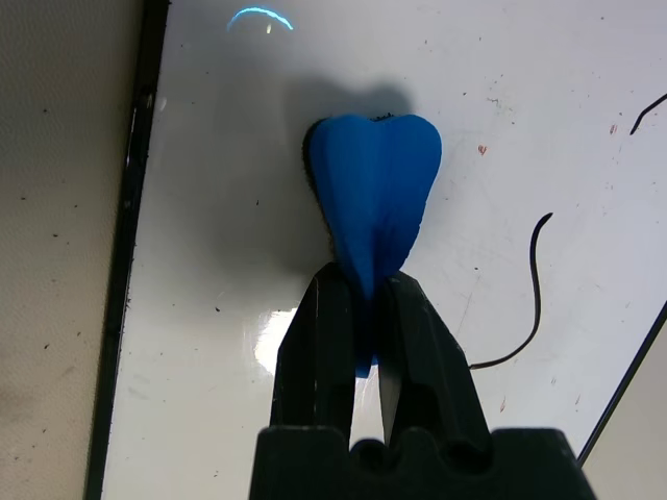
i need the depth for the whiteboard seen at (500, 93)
129 mm
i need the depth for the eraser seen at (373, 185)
107 mm
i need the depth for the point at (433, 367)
81 mm
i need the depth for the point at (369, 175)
105 mm
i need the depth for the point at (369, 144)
103 mm
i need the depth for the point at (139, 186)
103 mm
